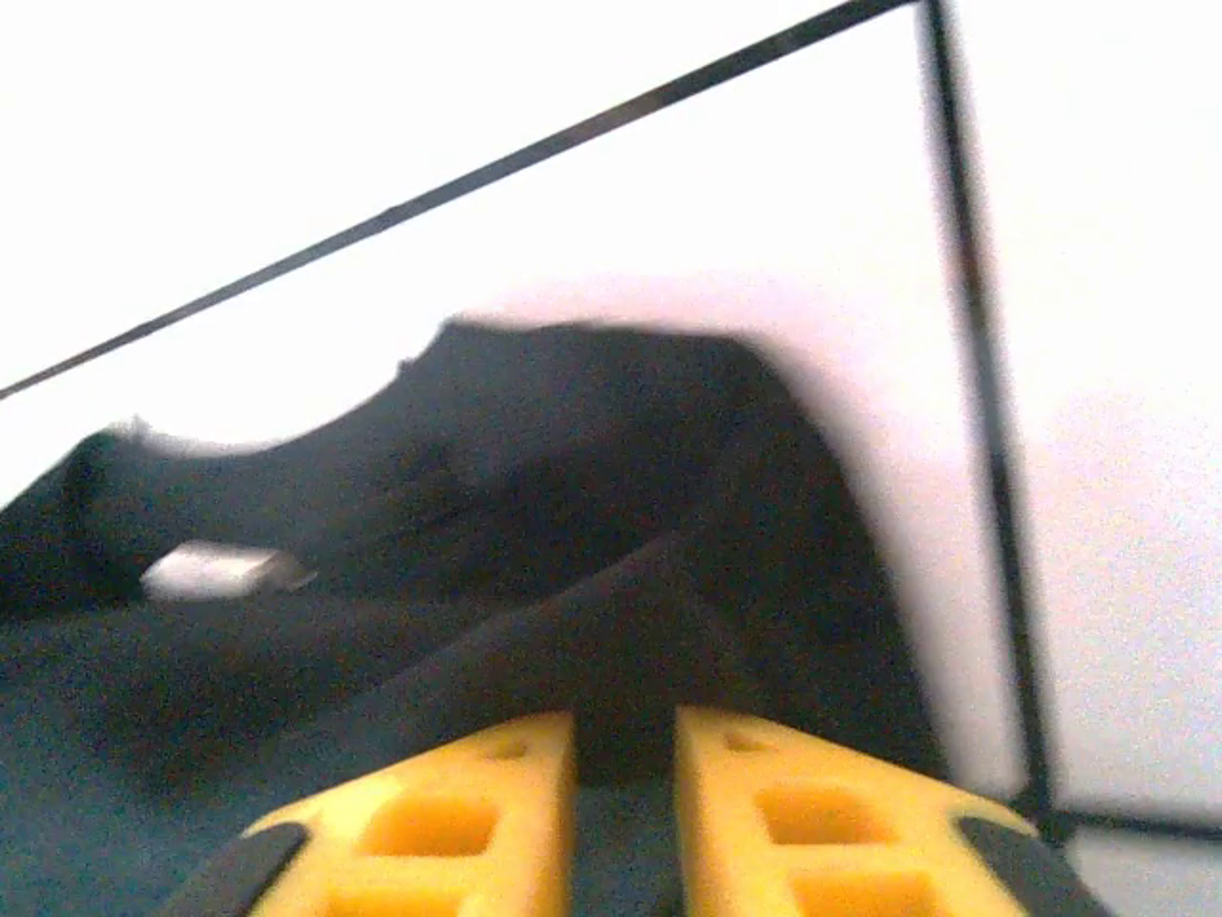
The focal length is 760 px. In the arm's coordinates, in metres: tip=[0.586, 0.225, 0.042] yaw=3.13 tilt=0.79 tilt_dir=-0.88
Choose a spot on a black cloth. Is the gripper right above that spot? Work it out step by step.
Black cloth: pixel (600, 524)
Where the gripper would land: (637, 740)
Error right in the image ≈ -0.014 m
Error up in the image ≈ 0.028 m
Image right, in the arm's axes = (cos(yaw), sin(yaw)) = (cos(3.13), sin(3.13)) = (-1.000, 0.012)
Image up, in the arm's axes = (-sin(yaw), cos(yaw)) = (-0.012, -1.000)
Move = error right · image right + error up · image up = -0.014 · (-1.000, 0.012) + 0.028 · (-0.012, -1.000) = (0.014, -0.028) m
Goal = tip + move = (0.586, 0.225) + (0.014, -0.028) = (0.600, 0.197) m
Length of the move = √(0.014² + (-0.028)²) = 0.031 m
Lined up (within 0.02 m)? 0.031 ≥ 0.02, so no
